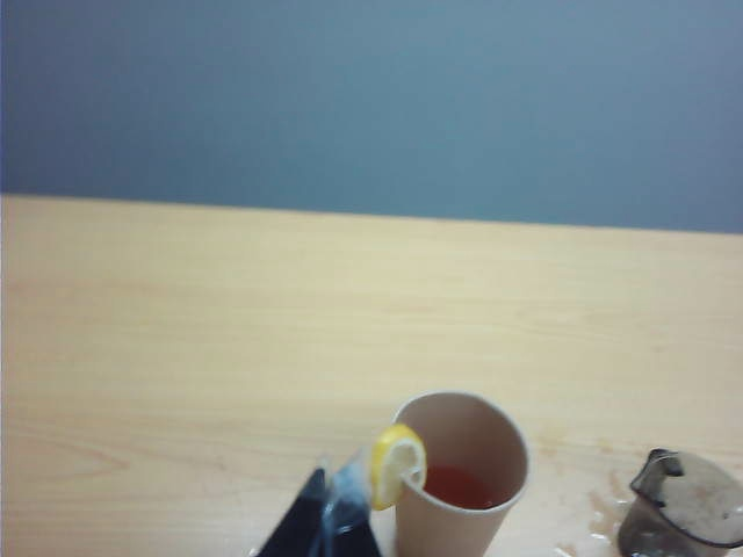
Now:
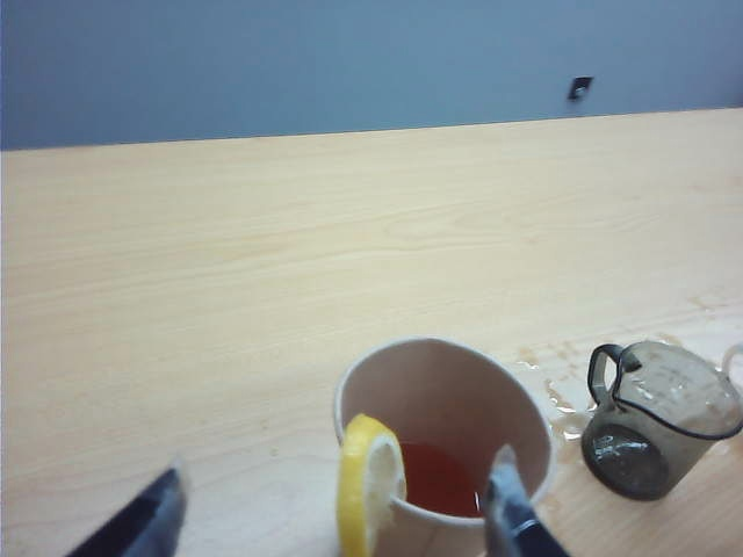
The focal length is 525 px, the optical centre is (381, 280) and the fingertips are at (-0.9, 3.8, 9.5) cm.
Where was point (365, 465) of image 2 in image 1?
[389, 450]
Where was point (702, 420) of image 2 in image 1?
[710, 531]
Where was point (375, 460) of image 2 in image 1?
[398, 450]
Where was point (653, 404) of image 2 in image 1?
[677, 508]
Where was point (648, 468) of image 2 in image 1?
out of view
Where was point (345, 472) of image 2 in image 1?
[376, 449]
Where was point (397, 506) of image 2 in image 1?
[406, 484]
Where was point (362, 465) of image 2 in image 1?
[387, 449]
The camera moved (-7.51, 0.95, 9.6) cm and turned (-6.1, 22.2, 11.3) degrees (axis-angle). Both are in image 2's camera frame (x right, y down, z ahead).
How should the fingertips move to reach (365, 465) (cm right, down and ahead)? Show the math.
Match in image 1: (389, 450)
Lens distortion: small
With the camera's turn undone = (389, 450) rotated by (6.1, -22.2, -11.3) degrees = (210, 414)
Disparity in x = 210 - 365 = -155 px
Pixels from centre = 210 - 381 = -171 px
Depth = (focal length * move right - pixels from centre * move ahead) / disparity = (525 * (-7.51) - (-171) * 9.6) / (-155) = (-3942.75 - (-1641.6)) / (-155) = -2301.15 / (-155) = 14.8 cm
Right of the camera = (x - centre x) * depth / focal length = (365 - 381) * 14.8 / 525 = -0.5 cm
Down from the camera = (y - centre y) * depth / focal length = (465 - 280) * 14.8 / 525 = 5.2 cm
From the fingertips = (right, down, depth) - fingertips = (-0.5, 5.2, 14.8) - (-0.9, 3.8, 9.5) = (0.4, 1.4, 5.3) cm
Would closing now pinch that exact spot? no
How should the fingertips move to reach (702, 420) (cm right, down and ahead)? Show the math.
Match in image 1: (710, 531)
Lens distortion: small
With the camera's turn undone = (710, 531) rotated by (6.1, -22.2, -11.3) degrees = (495, 396)
Disparity in x = 495 - 702 = -207 px
Pixels from centre = 495 - 381 = 114 px
Depth = (focal length * move right - pixels from centre * move ahead) / disparity = (525 * (-7.51) - 114 * 9.6) / (-207) = (-3942.75 - 1094.4) / (-207) = -5037.15 / (-207) = 24.3 cm
Right of the camera ≈ 14.7 cm
Down from the camera ≈ 6.5 cm
From the fingertips = (right, down, depth) - fingertips = (14.7, 6.5, 24.3) - (-0.9, 3.8, 9.5) = (15.6, 2.7, 14.8) cm
Would closing now pinch that exact spot? no
